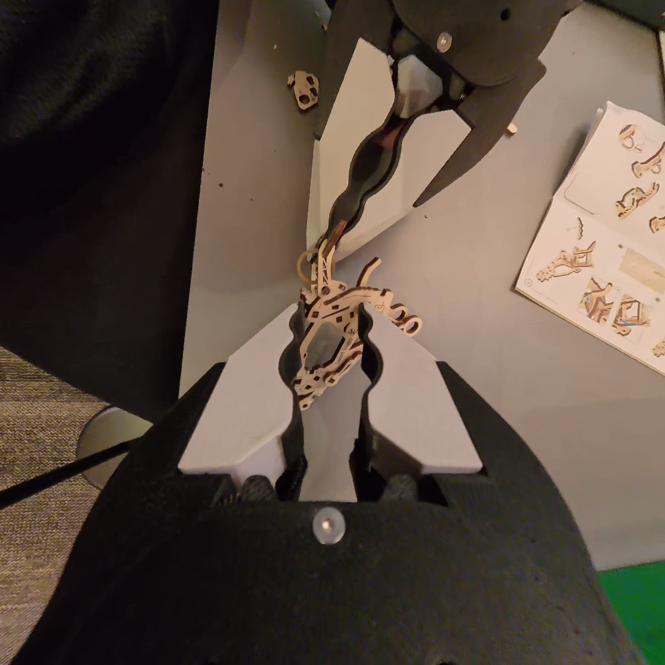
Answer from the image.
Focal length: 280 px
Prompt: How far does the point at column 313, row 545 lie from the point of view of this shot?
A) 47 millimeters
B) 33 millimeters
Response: A

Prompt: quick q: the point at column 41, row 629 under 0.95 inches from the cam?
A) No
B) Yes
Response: A

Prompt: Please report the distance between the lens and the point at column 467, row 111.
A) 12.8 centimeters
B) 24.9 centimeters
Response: A

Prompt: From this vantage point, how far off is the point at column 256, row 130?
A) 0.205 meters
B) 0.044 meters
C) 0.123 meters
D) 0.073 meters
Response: A

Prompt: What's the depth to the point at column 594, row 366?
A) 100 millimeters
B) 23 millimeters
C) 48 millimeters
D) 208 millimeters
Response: D

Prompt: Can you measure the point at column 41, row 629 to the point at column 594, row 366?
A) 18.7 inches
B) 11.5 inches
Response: B

